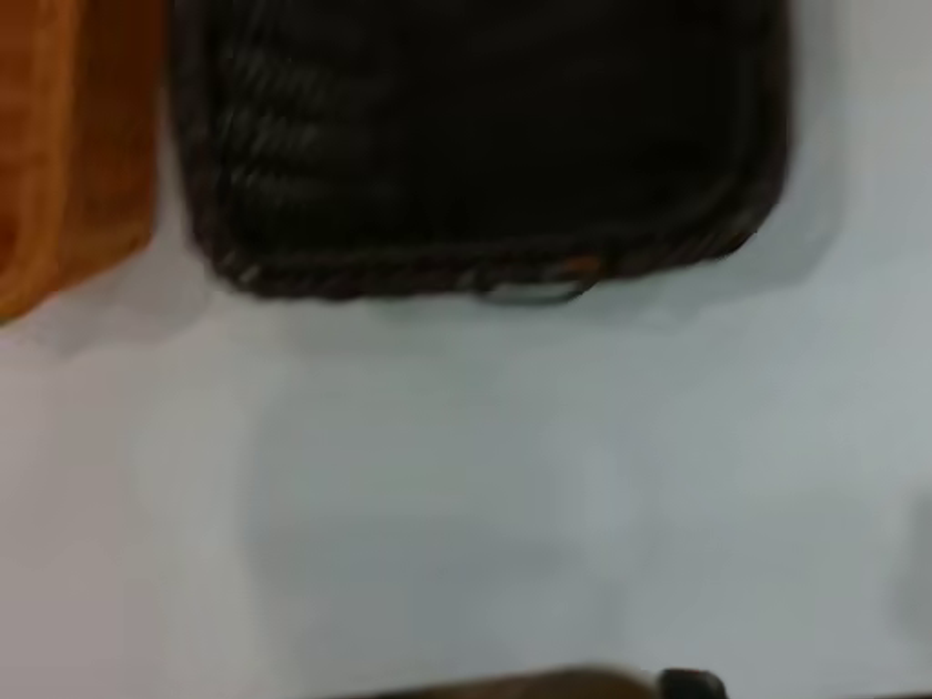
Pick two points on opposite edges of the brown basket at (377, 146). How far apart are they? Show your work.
Real size: about 21.4 cm
Edges: (181, 150), (787, 150)
Size in the image = 787 - 181 = 606 px
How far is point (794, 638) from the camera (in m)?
0.41
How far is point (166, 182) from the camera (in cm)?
48.8
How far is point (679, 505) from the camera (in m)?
0.42
